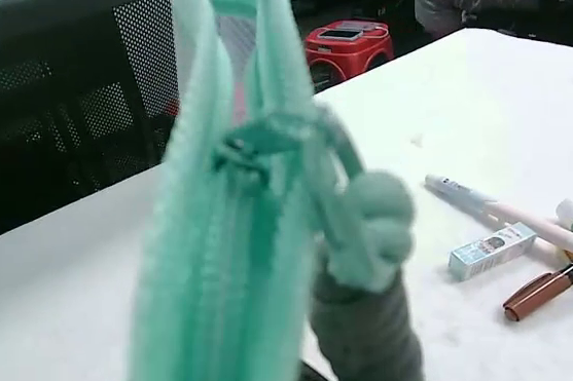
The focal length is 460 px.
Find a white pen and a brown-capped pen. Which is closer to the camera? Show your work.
White pen: pixel (459, 194), depth ≈ 37.7 cm
Brown-capped pen: pixel (550, 284), depth ≈ 28.1 cm
Depths: 28.1 < 37.7
Closer: brown-capped pen
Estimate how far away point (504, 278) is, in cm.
31.2
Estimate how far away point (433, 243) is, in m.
0.351
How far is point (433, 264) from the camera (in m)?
0.336
